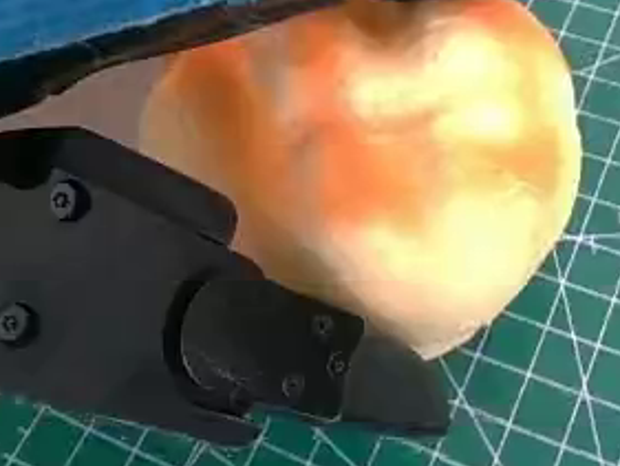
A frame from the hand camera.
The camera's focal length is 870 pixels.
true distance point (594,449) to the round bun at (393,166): 6.0 cm.
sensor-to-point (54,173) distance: 8.4 cm.
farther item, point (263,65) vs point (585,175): Point (585,175).
